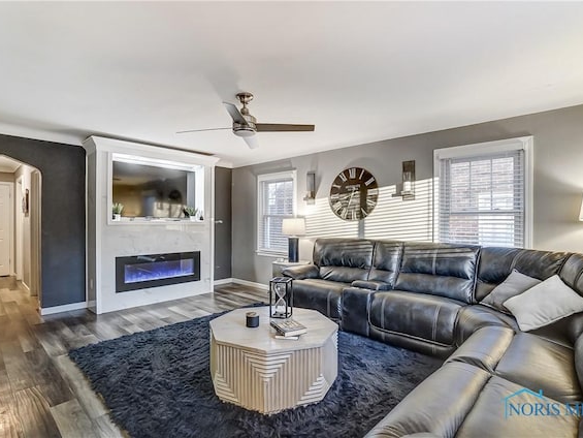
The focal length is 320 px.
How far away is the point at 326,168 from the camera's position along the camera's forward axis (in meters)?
5.05

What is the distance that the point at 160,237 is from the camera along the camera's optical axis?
16.2 ft

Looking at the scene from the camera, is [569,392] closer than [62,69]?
Yes

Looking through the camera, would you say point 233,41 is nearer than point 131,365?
Yes

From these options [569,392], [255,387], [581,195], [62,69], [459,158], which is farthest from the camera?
[459,158]

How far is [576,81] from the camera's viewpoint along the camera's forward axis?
2718mm

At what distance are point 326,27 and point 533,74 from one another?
188 cm

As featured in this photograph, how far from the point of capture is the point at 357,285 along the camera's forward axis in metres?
3.59

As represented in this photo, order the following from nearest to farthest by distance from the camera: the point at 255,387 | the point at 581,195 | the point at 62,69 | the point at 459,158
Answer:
1. the point at 255,387
2. the point at 62,69
3. the point at 581,195
4. the point at 459,158

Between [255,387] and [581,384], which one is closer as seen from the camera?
[581,384]

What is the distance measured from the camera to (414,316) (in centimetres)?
303

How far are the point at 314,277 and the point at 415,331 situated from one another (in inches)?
64.9

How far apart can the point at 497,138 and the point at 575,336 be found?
222cm

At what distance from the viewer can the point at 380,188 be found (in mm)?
4466

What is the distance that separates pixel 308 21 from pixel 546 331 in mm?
2703

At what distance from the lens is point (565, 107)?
3189 millimetres

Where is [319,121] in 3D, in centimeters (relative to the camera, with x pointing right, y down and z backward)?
(33, -115, -372)

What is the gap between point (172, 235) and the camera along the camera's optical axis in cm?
508

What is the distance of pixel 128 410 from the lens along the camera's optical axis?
6.74 ft

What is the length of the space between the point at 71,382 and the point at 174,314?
181 centimetres

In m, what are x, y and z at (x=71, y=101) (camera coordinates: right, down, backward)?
(-2.16, -1.15, -3.04)

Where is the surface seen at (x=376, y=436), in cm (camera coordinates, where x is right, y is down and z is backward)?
(30, 77, -112)

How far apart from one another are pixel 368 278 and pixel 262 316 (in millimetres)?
1787
